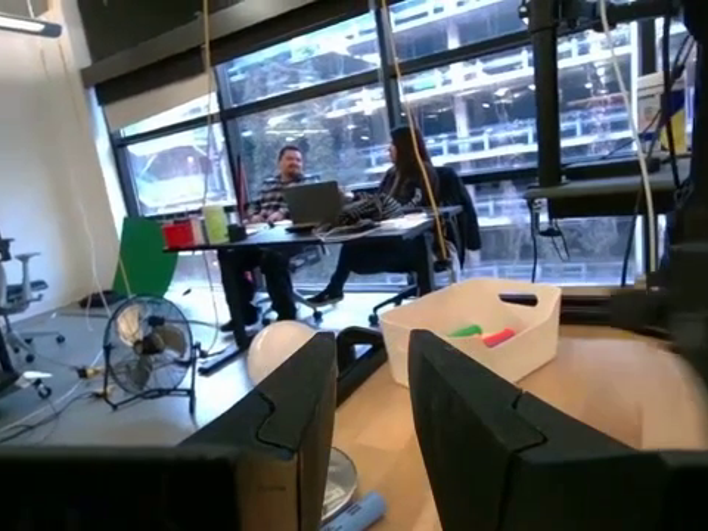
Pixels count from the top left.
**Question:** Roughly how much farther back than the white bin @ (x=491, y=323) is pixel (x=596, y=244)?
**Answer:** Around 2.24 m

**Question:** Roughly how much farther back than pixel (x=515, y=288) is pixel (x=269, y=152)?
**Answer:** Around 3.34 m

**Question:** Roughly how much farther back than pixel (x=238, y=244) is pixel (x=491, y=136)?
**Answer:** Around 0.85 m

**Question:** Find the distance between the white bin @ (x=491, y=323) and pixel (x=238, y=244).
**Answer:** Around 1.98 m

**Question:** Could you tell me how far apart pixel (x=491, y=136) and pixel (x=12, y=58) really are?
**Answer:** Around 4.10 m

